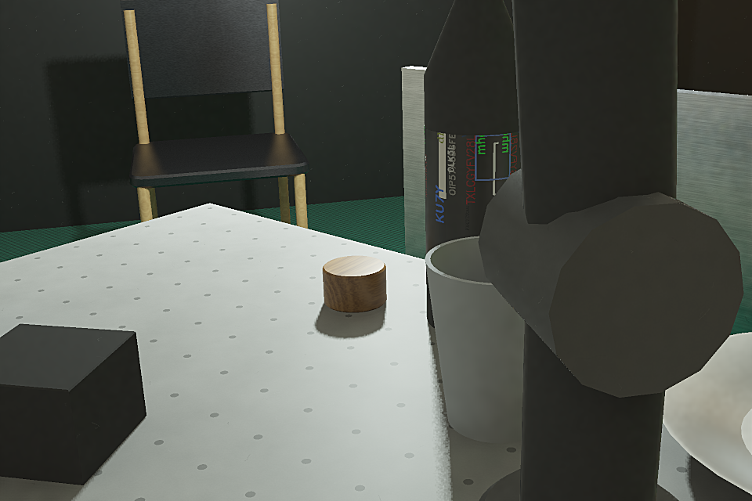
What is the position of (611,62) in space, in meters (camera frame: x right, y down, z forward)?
(0.079, -0.063, 0.299)

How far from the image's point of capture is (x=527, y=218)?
34.2 cm

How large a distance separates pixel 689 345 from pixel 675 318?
1.3 centimetres

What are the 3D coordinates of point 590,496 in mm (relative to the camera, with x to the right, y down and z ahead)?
(86, 98, 358)

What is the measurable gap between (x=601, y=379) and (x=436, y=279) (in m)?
0.180

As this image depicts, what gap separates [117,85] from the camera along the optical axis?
322.4 cm

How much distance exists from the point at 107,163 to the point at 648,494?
316.4 centimetres

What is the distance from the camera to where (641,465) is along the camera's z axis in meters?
0.357

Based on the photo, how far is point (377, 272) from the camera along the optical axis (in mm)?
702

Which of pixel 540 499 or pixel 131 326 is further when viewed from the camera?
pixel 131 326

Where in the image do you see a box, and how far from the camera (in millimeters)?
[66, 400], 472 millimeters

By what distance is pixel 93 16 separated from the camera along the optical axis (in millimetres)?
3133

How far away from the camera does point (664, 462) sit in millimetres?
494

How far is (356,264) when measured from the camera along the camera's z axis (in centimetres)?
71.9

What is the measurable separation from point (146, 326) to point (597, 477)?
1.410 feet

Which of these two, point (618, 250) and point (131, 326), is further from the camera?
point (131, 326)

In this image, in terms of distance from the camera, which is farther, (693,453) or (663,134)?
(693,453)

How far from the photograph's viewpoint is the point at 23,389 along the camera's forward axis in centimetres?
47.5
